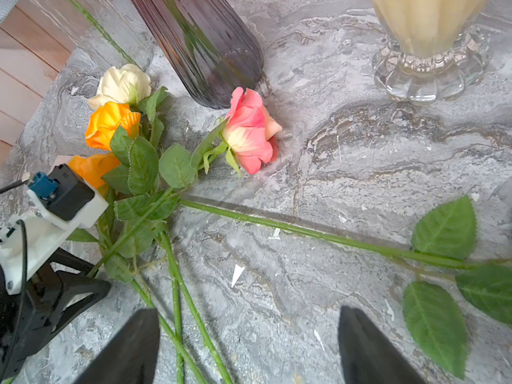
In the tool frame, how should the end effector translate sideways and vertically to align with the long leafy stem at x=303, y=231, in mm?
You'd move 44 mm right and 91 mm down.
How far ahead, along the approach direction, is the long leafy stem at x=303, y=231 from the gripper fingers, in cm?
Around 14.7 cm to go.
